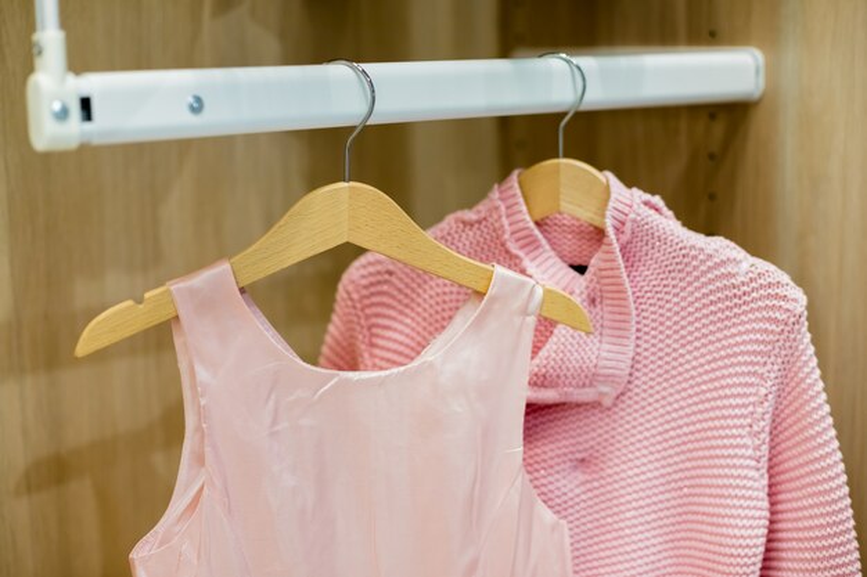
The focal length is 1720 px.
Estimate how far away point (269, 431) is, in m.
1.451
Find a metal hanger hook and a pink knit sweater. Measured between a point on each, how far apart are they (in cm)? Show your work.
Metal hanger hook: pixel (366, 115), depth ≈ 143.1 cm
Pink knit sweater: pixel (644, 388), depth ≈ 161.3 cm
Difference in the image plane ≈ 34.8 cm
Depth difference = 161.3 - 143.1 = 18.2 cm
Straight-line distance = sqrt(difference in the image plane^2 + depth difference^2) = sqrt(34.8^2 + 18.2^2) = 39.3 cm
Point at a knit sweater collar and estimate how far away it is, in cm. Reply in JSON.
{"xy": [583, 287], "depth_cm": 162.3}
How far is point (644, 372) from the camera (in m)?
1.614
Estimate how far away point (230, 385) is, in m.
1.427
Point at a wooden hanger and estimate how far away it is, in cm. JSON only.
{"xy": [320, 235], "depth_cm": 142.4}
